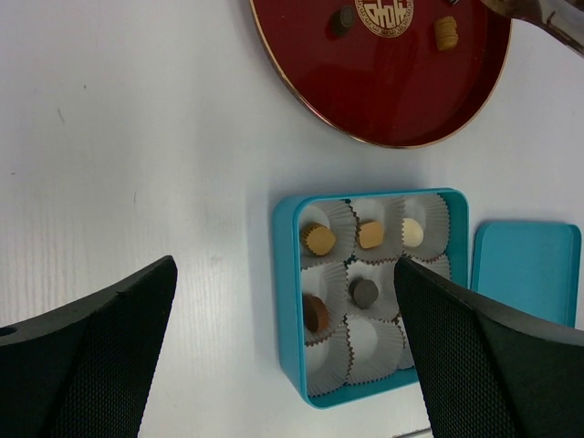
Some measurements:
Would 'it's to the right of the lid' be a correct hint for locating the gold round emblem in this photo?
No.
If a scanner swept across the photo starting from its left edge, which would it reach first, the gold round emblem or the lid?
The gold round emblem.
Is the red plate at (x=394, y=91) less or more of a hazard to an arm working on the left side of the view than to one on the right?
Less.
